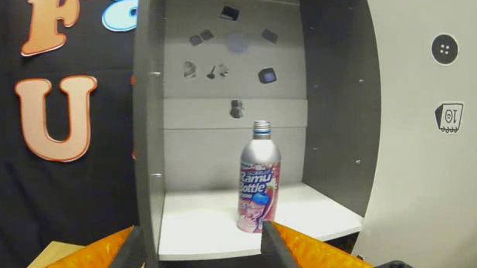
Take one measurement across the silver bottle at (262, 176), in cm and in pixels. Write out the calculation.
True size ≈ 6.2 cm
Edges: (239, 175), (280, 178)
Size in the image = √((280 - 239)² + (178 - 175)²) = 41 px
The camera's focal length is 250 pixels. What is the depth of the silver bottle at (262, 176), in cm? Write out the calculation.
Distance from the camera = focal length × true size / size in the image = 250 × 6.2 / 41 = 37.8 cm
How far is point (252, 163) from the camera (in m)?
0.361
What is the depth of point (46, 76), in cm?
71.3
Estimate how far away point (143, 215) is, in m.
0.278
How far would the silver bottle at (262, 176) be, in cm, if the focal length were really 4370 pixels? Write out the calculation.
Distance from the camera = focal length × true size / size in the image = 4370 × 6.2 / 41 = 660.8 cm
